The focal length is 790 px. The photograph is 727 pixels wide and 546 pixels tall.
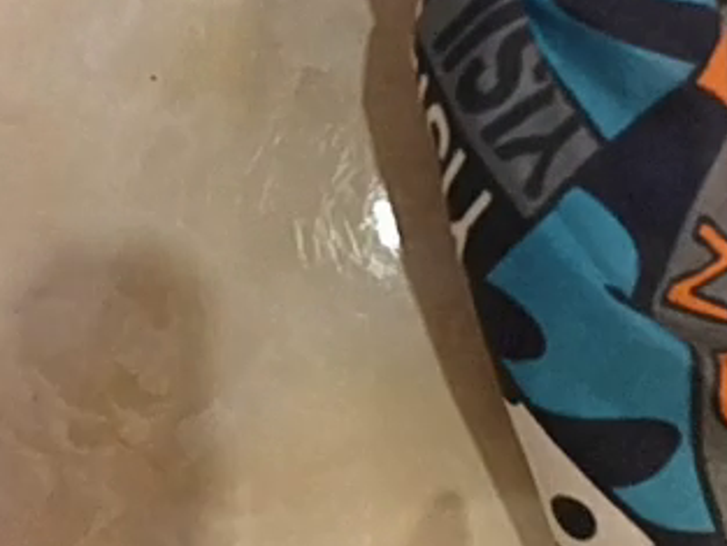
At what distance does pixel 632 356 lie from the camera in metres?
0.117

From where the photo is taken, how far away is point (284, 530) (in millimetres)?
152

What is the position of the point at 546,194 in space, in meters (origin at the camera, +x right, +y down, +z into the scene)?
(0.028, -0.012, 0.116)

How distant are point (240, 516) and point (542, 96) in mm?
97

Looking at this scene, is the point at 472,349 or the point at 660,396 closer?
the point at 660,396

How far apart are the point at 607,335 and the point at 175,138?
89 mm

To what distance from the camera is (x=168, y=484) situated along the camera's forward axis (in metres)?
0.149

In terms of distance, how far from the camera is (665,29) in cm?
11.8

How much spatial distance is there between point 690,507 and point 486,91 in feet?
0.249

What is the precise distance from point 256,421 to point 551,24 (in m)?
0.091

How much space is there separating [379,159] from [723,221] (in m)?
0.067

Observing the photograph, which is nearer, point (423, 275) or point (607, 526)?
point (607, 526)

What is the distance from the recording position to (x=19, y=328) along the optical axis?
146 millimetres

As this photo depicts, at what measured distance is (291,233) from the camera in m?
0.153

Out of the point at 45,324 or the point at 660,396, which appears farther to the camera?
the point at 45,324

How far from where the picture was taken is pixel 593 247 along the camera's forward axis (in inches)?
4.62

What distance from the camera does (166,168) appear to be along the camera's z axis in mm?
150

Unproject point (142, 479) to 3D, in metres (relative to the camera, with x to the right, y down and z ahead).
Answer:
(-0.043, 0.041, 0.149)

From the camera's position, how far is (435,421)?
15.5 centimetres

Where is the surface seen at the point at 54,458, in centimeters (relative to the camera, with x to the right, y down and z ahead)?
(-6.1, 3.8, 14.7)

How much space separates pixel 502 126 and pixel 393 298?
49 millimetres
